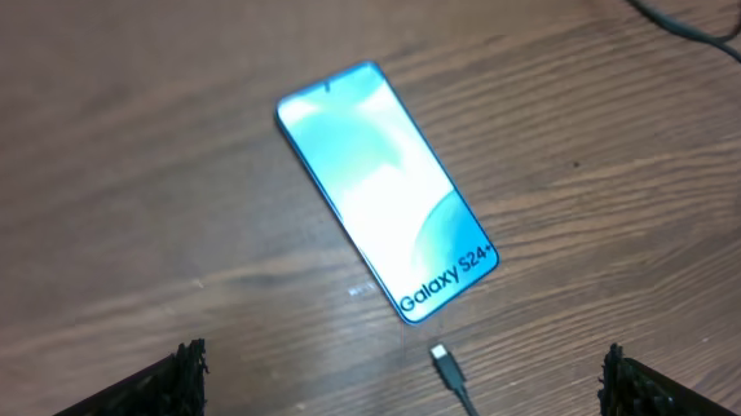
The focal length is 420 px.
gripper tip distance to the phone at <413, 228> - 16.8 cm.
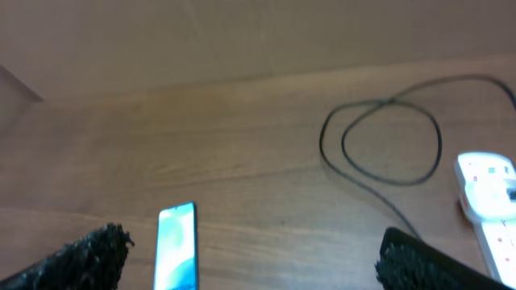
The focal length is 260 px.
gripper tip distance to the bright phone at <176, 248> - 40.3 cm.
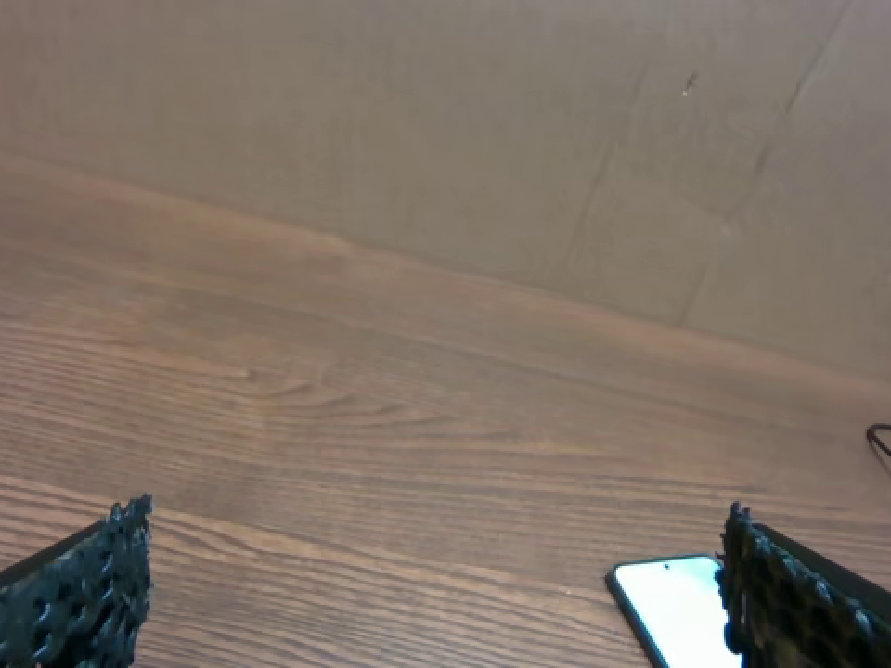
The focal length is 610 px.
gripper tip distance to the phone at <665, 590> - 27.2 cm.
